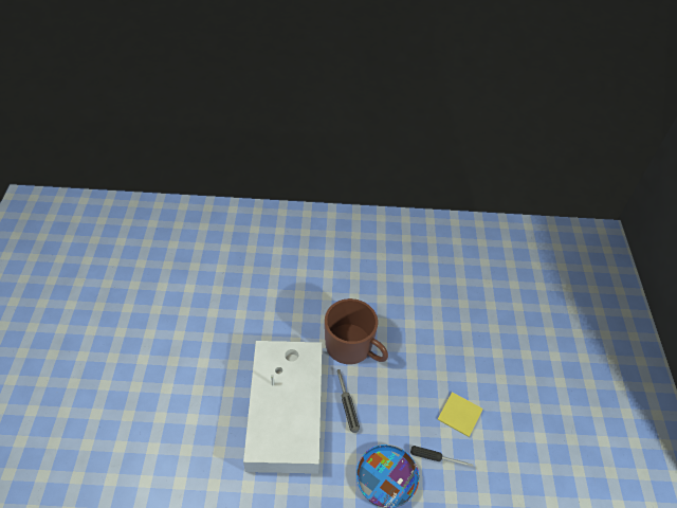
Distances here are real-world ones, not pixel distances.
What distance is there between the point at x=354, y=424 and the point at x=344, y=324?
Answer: 204 mm
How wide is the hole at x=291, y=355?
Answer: 24 mm
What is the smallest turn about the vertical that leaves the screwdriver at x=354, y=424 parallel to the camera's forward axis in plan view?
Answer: 17 deg
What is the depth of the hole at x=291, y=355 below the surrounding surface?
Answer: 17 mm
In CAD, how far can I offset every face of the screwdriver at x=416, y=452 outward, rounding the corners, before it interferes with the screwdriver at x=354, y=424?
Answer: 90 mm
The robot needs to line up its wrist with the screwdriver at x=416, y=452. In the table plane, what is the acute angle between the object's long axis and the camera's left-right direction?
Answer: 14 deg
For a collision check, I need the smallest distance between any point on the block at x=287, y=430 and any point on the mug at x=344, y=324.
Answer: 9 mm
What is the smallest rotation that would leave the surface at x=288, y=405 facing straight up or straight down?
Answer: 0 deg
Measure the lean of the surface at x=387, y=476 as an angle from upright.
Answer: 90 deg
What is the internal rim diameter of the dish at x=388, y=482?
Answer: 97 mm
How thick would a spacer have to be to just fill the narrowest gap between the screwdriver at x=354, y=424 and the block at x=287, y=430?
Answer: 28 mm
